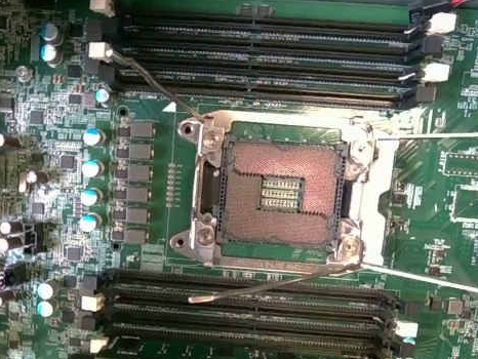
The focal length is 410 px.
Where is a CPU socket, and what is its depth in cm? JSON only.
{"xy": [277, 188], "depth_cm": 19.9}
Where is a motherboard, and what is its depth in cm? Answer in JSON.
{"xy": [175, 183], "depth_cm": 20.1}
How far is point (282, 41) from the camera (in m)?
0.189
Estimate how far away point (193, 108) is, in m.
0.197
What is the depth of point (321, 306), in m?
0.203
